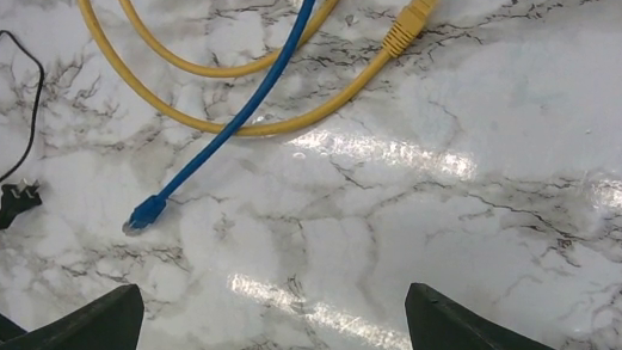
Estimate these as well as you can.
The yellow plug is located 15.7 cm from the end effector's fingertips.
